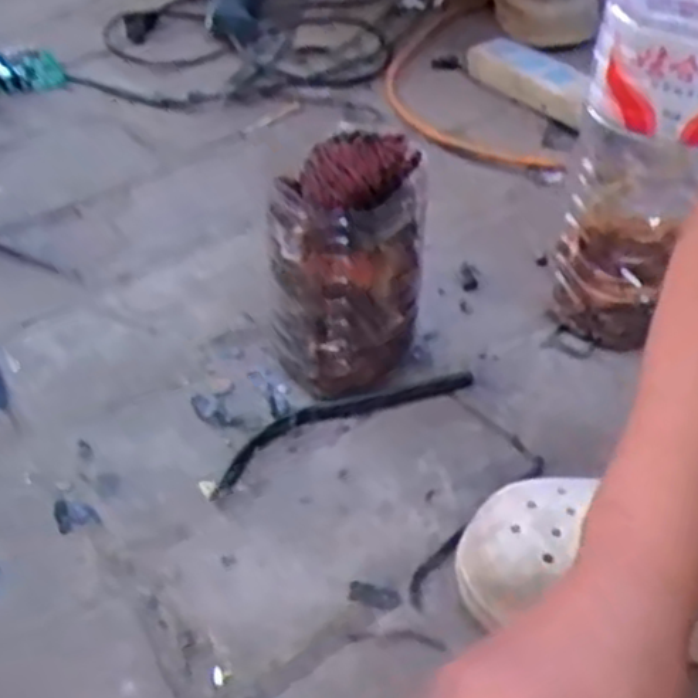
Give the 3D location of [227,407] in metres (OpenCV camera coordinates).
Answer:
(-0.081, 0.039, 0.674)

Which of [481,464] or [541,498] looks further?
[481,464]

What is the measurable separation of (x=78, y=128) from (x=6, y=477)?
467 millimetres

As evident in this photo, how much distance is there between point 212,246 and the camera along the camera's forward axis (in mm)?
839

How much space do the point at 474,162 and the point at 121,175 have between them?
1.097 ft

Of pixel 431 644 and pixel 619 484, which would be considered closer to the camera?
pixel 619 484

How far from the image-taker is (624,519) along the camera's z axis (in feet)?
1.198

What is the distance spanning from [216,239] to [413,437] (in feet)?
0.977

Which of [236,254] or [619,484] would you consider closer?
[619,484]

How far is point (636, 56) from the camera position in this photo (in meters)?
0.584

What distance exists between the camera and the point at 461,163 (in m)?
0.853

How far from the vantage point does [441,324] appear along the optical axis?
0.729 m

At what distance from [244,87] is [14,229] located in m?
0.296

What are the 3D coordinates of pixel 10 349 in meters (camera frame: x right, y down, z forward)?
(-0.248, 0.000, 0.740)

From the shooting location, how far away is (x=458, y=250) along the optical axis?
0.764 meters

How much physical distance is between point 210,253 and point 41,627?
0.365 metres

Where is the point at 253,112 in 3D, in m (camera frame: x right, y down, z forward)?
(-0.092, -0.227, 0.969)

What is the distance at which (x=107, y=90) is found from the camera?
107.3 cm

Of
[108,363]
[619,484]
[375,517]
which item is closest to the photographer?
[619,484]

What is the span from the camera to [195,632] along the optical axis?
0.545 m

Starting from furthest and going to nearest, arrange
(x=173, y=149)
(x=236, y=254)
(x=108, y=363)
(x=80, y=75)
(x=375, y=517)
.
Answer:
1. (x=80, y=75)
2. (x=173, y=149)
3. (x=236, y=254)
4. (x=108, y=363)
5. (x=375, y=517)

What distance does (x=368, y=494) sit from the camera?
610 millimetres

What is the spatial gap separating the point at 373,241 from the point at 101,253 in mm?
308
